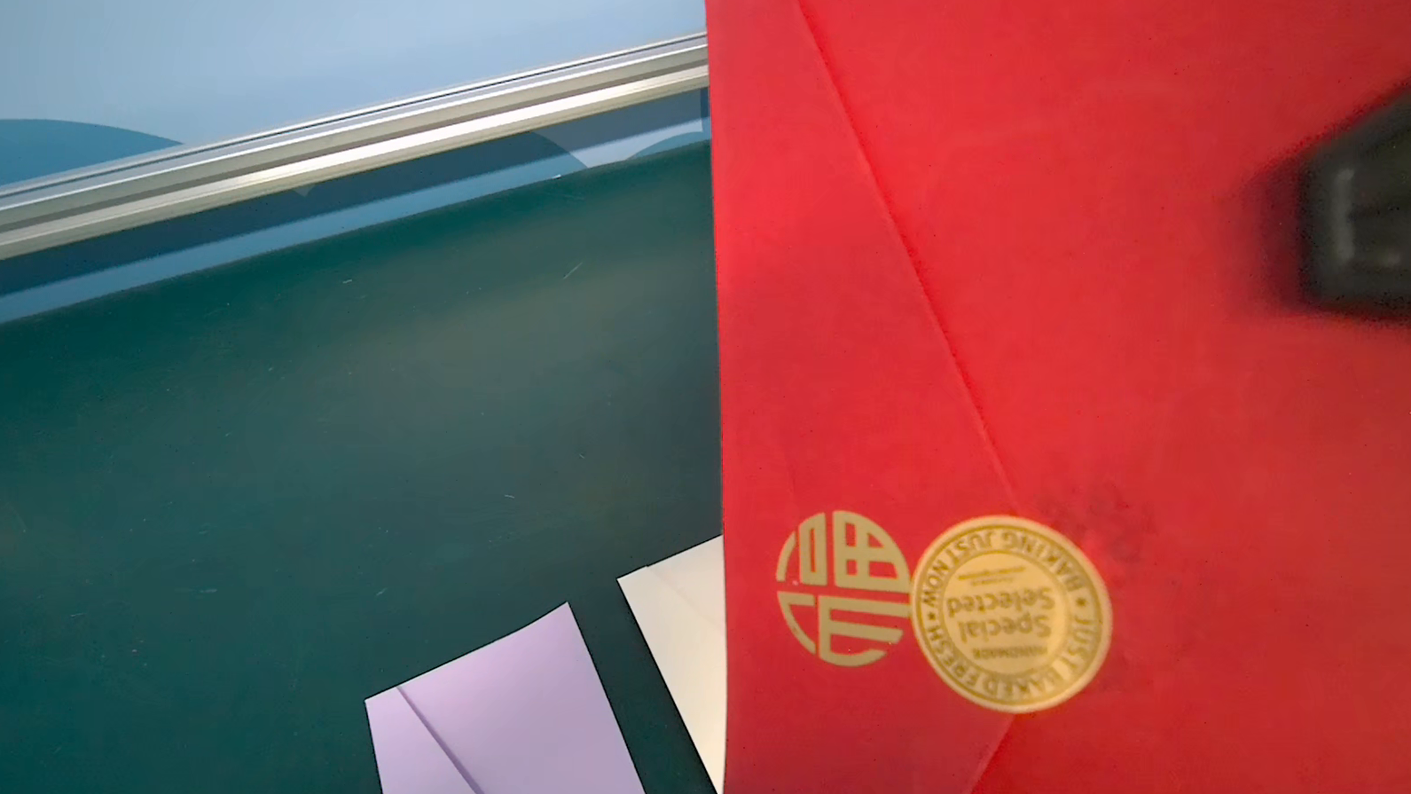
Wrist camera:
Suppose the picture is reflected across a vertical line. Would the lilac envelope then sit to the right or left of the gold printed sign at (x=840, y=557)?
1: right
2: left
Answer: 1
If the column index for the gold printed sign were accidentally copied from the lilac envelope, would it be too large or too small, with columns numbered left to right?
1: too small
2: too large
Answer: 1
Sorting detections by x ascending, would the round gold seal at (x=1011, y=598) come before or after an object sitting exactly at the image centre?
1: before
2: after
Answer: 2
Pulled directly away from the camera, would the lilac envelope lead the way ahead of the gold printed sign?
1: yes
2: no
Answer: 1
Would the gold printed sign lead if the lilac envelope and the gold printed sign got reeled in toward the camera together?
1: no
2: yes
Answer: 2
If the gripper is at the image centre, which way, left or right, must it move in the image to get away from the round gold seal?
1: right
2: left
Answer: 2
